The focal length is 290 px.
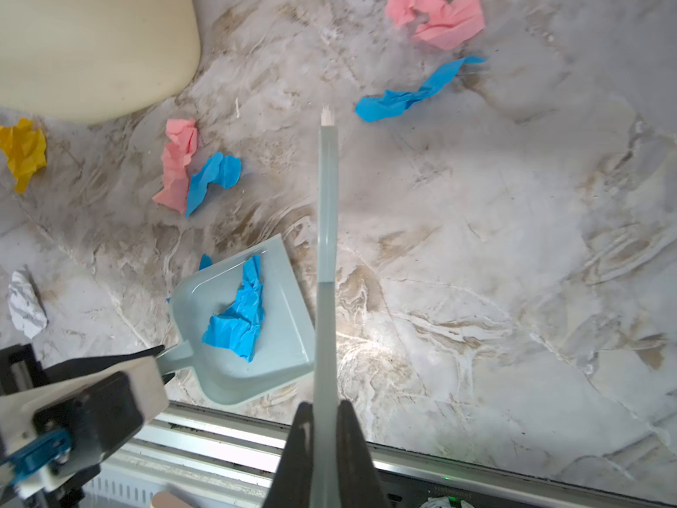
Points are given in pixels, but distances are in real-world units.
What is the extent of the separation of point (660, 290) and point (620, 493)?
17.2 centimetres

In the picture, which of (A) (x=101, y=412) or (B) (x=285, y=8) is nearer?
(A) (x=101, y=412)

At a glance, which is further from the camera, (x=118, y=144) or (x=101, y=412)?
(x=118, y=144)

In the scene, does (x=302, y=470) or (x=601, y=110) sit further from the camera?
(x=601, y=110)

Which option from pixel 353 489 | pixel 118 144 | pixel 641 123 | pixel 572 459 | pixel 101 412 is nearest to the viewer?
pixel 353 489

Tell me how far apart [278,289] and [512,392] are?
0.235 metres

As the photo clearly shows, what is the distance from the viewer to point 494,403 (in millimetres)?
281

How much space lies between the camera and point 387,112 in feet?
0.836

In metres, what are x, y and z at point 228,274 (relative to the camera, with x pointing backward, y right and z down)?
(-0.281, -0.108, 0.018)

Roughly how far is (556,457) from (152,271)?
43.8 cm

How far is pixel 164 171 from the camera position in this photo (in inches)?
11.59

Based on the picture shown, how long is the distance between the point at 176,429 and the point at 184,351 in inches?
6.11

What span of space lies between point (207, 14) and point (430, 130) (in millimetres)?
242

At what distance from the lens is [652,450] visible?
26.5 cm

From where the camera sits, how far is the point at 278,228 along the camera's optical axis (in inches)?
11.58

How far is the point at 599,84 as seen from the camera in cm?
24.0

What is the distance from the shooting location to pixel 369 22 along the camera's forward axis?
0.854 feet

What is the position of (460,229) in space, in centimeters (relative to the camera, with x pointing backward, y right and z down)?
(-26.8, 10.8, -2.1)

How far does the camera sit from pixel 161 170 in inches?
12.08

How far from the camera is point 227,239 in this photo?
0.304m

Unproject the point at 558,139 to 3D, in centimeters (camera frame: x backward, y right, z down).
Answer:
(-24.9, 17.9, -8.8)

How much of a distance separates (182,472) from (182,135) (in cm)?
36.0

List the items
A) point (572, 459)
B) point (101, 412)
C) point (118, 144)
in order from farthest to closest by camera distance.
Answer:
point (118, 144) → point (572, 459) → point (101, 412)
